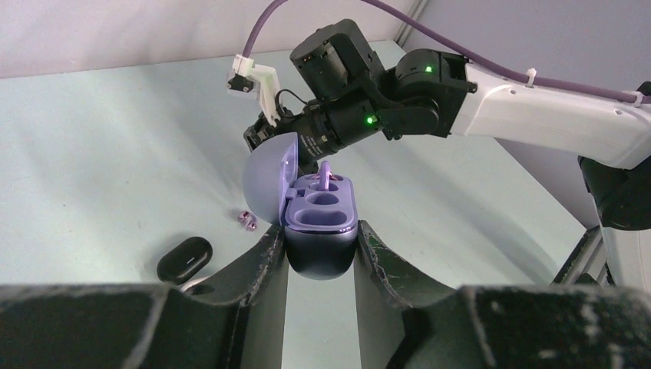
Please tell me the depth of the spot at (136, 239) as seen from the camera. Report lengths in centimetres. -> Close to 39.5 cm.
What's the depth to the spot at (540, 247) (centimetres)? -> That's 66.2 cm.
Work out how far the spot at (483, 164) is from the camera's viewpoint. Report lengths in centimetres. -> Its depth is about 76.2 cm.
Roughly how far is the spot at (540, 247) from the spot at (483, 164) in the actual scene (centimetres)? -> approx 21.1 cm
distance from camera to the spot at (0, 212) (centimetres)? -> The camera is 36.0 cm from the spot at (0, 212).
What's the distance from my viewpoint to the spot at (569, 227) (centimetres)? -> Maybe 74.0 cm.
